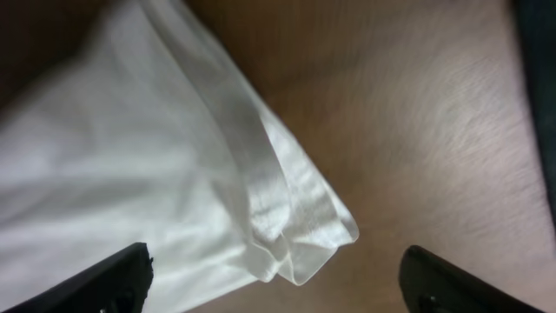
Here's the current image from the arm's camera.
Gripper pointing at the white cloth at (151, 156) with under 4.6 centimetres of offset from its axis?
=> nope
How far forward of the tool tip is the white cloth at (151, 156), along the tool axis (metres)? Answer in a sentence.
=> The approach depth from the fingertips to the white cloth at (151, 156) is about 0.073 metres.
